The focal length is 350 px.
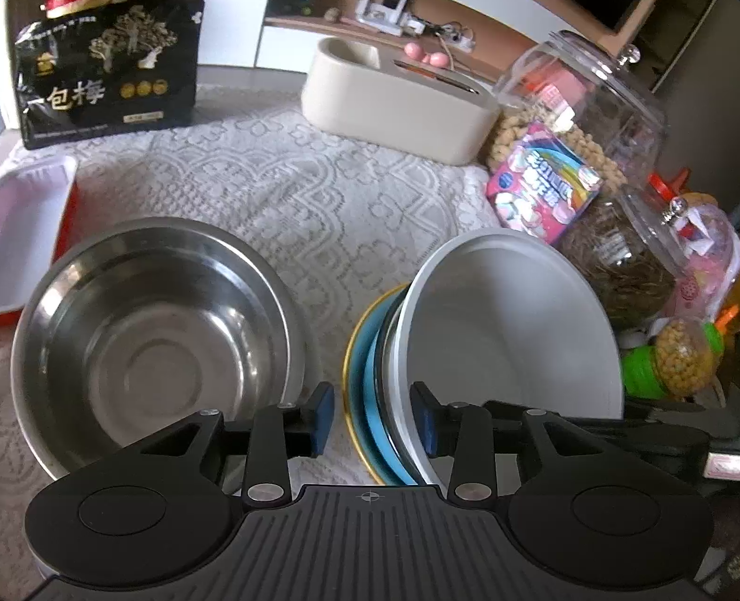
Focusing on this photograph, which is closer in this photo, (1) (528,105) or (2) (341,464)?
(2) (341,464)

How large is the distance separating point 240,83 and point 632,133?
137.5cm

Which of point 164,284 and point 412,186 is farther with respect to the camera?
point 412,186

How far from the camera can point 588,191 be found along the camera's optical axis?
0.317 metres

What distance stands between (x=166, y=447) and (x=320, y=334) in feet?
0.609

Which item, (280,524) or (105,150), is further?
(105,150)

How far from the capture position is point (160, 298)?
204 mm

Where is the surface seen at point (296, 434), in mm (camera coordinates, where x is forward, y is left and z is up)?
(92, 21, -37)

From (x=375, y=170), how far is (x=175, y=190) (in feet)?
0.718

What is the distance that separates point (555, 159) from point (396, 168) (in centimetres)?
19.0

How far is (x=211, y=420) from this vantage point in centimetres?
8.3

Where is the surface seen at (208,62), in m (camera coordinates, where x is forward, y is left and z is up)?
(1.178, 0.716, 1.059)

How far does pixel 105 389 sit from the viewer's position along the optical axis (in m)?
0.172

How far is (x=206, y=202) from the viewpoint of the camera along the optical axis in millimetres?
285

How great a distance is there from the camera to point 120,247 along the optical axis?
174 millimetres

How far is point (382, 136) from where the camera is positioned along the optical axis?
39.8cm

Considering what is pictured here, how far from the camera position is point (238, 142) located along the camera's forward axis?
0.341 meters

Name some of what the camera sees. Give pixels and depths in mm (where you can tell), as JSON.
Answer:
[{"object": "gold-rimmed plate", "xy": [351, 352]}, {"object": "steel bowl", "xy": [151, 333], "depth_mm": 200}, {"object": "blue plate", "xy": [372, 395]}, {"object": "black snack bag", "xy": [108, 69]}, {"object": "white plate", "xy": [513, 333]}, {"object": "pink candy bag", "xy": [542, 187], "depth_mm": 367}]
